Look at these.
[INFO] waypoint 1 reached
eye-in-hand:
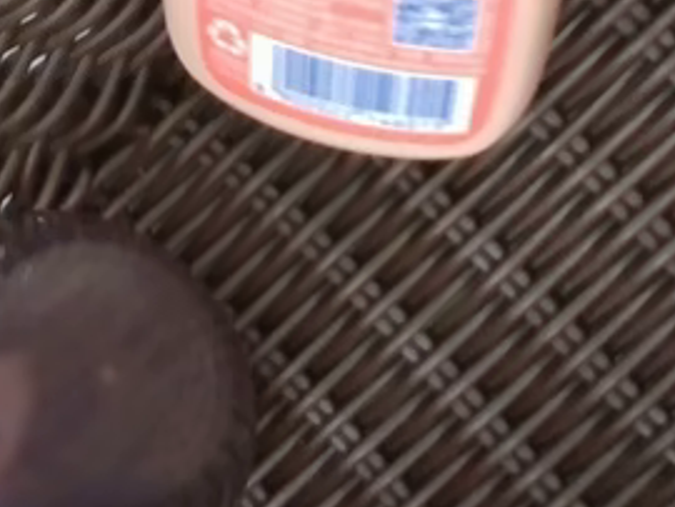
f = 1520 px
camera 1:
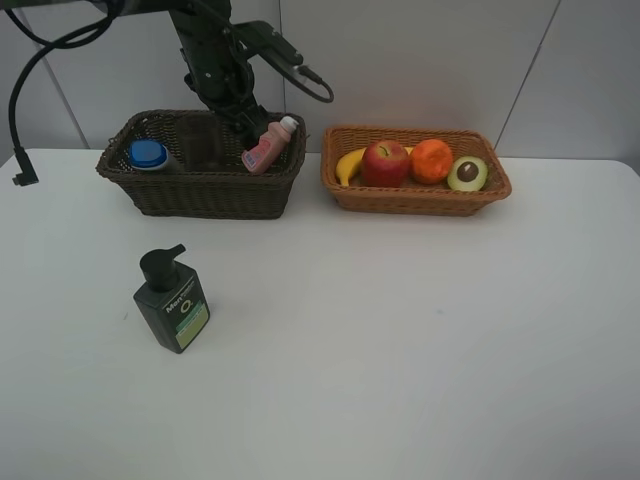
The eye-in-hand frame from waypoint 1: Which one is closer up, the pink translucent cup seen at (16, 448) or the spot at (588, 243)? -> the pink translucent cup seen at (16, 448)
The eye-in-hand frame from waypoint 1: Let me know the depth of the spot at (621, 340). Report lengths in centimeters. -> 23.9 cm
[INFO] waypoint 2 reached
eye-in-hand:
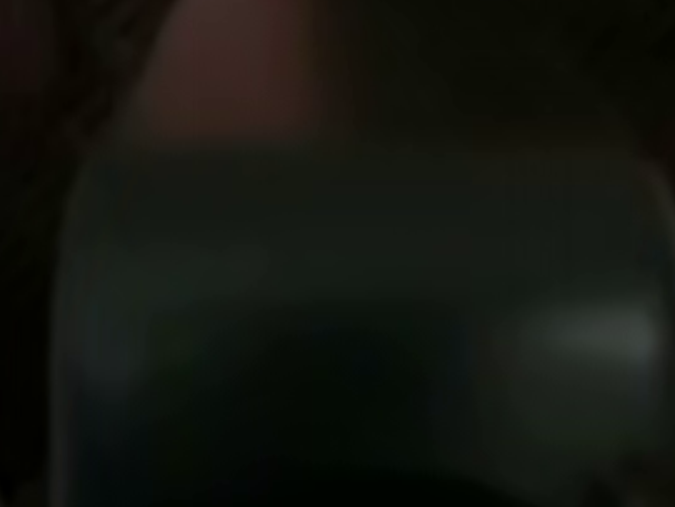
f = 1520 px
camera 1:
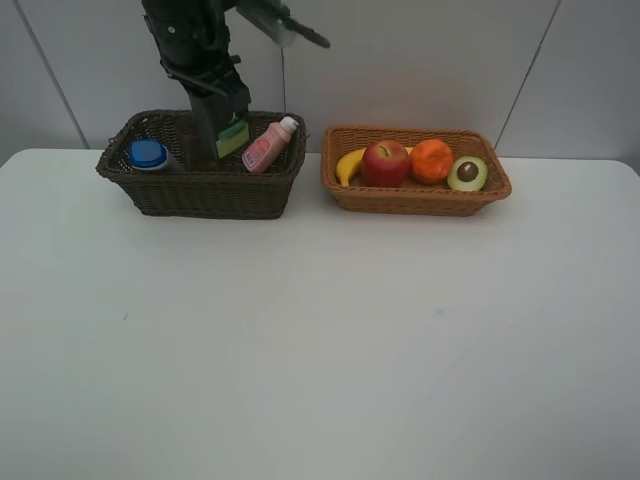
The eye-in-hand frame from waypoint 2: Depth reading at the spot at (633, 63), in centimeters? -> 28.8 cm
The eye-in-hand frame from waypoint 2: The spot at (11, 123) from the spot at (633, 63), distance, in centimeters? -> 12.1 cm
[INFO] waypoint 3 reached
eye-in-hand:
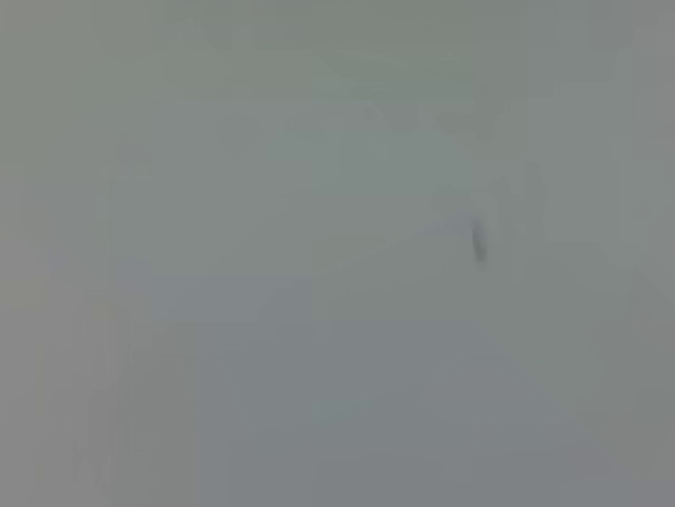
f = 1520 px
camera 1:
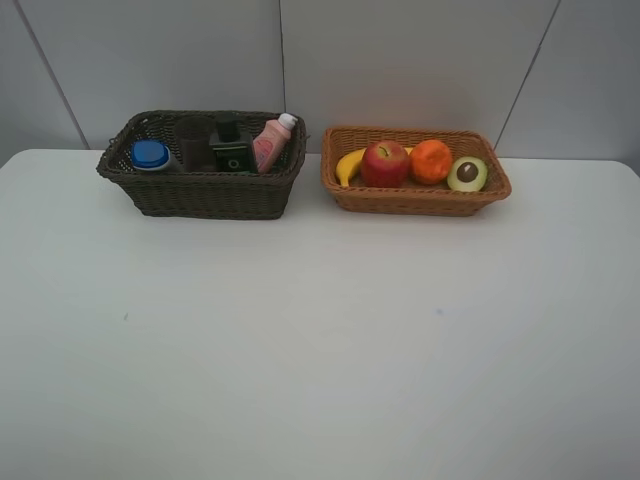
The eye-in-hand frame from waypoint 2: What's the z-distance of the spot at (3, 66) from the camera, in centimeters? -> 28.4 cm
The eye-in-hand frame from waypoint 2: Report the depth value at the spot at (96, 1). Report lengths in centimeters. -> 30.8 cm
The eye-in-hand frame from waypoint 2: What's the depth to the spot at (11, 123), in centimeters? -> 29.7 cm
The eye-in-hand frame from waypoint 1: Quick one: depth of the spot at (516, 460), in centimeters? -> 24.6 cm
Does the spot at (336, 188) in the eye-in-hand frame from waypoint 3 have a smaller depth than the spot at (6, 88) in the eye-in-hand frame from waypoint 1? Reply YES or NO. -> NO
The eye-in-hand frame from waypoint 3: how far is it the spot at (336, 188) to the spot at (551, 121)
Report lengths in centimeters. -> 6.4 cm
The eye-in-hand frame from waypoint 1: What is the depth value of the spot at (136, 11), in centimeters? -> 23.5 cm
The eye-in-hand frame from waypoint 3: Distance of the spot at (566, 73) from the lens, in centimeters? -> 43.6 cm
